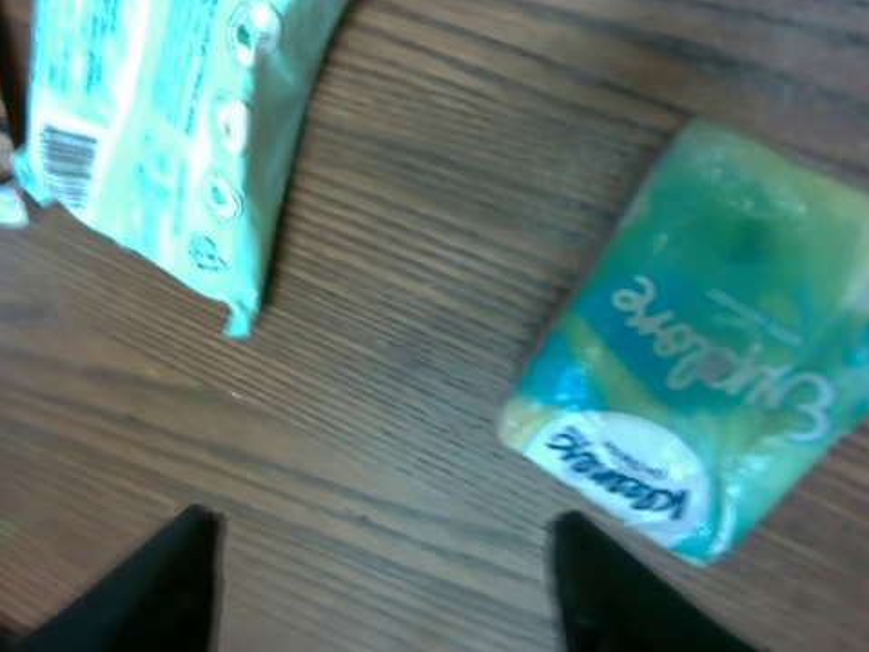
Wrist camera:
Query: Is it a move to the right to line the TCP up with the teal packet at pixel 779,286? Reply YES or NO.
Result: YES.
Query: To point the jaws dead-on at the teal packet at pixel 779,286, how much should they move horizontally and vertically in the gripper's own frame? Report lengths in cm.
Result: Right by 6.0 cm, then up by 3.8 cm.
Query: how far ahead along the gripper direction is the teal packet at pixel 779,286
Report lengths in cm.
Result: 1.6 cm.
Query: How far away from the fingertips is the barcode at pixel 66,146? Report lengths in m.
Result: 0.126 m.
